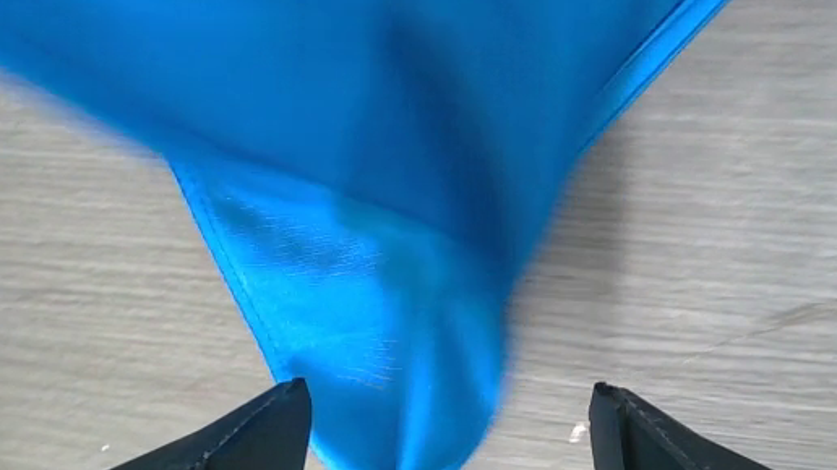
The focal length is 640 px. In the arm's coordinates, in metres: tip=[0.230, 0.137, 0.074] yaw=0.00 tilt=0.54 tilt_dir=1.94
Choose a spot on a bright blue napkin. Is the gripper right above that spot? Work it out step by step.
Bright blue napkin: at (372, 112)
Spot straight below the gripper: (493, 316)
Error right in the image ≈ -0.037 m
Error up in the image ≈ 0.062 m
Image right, in the arm's axes = (cos(yaw), sin(yaw)) = (cos(0.00), sin(0.00)) = (1.000, 0.000)
Image up, in the arm's axes = (-sin(yaw), cos(yaw)) = (0.000, 1.000)
Move = error right × image right + error up × image up = -0.037 × (1.000, 0.000) + 0.062 × (0.000, 1.000) = (-0.037, 0.062) m
Target = tip + move = (0.230, 0.137) + (-0.037, 0.062) = (0.193, 0.199) m
Length of the move = √((-0.037)² + 0.062²) = 0.072 m
Lined up (within 0.02 m)? 0.072 ≥ 0.02, so no
